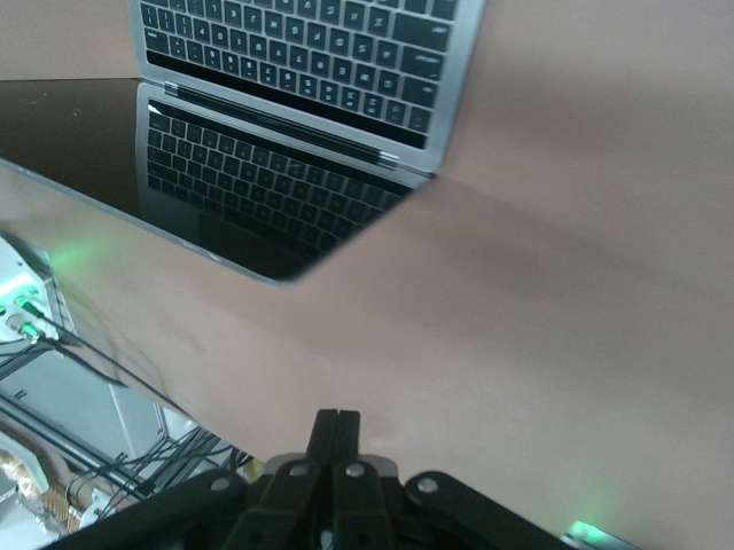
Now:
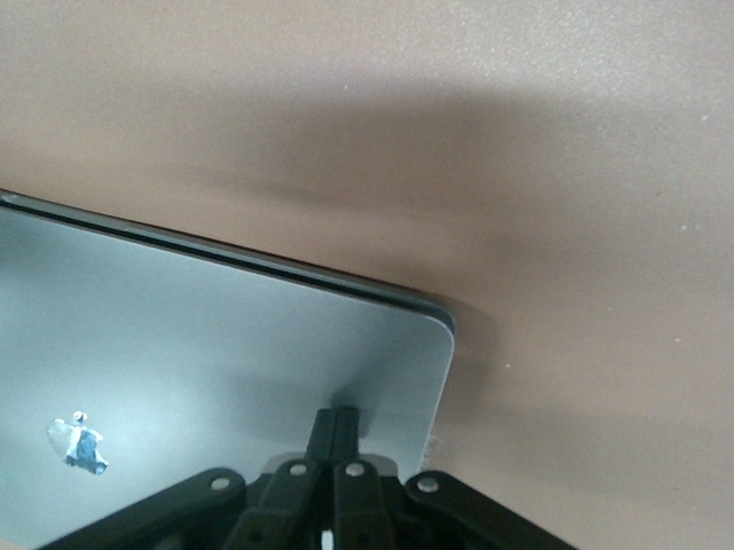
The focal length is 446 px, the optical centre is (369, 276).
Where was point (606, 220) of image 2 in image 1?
out of view
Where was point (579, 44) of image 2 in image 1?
out of view
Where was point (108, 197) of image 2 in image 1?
out of view
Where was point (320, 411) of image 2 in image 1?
on the gripper
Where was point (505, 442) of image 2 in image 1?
out of view
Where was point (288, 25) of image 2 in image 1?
out of view
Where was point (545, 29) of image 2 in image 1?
out of view
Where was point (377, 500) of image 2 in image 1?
on the gripper
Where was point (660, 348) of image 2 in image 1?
out of view
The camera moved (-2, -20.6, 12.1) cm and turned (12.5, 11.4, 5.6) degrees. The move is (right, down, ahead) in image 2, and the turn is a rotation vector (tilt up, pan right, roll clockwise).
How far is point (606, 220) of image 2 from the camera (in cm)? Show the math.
Match in image 1: out of view, so can't triangulate
Estimated depth ≈ 13.5 cm
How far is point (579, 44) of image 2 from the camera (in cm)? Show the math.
Match in image 1: out of view, so can't triangulate
Estimated depth ≈ 12.0 cm
